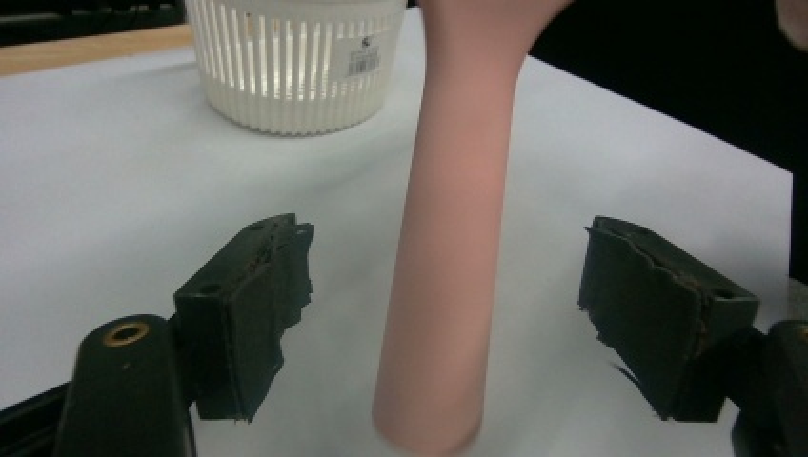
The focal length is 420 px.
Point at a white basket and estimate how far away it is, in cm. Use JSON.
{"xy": [296, 54], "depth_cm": 25.7}
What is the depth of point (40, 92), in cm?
28.9
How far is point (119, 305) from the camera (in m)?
0.183
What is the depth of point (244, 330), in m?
0.068
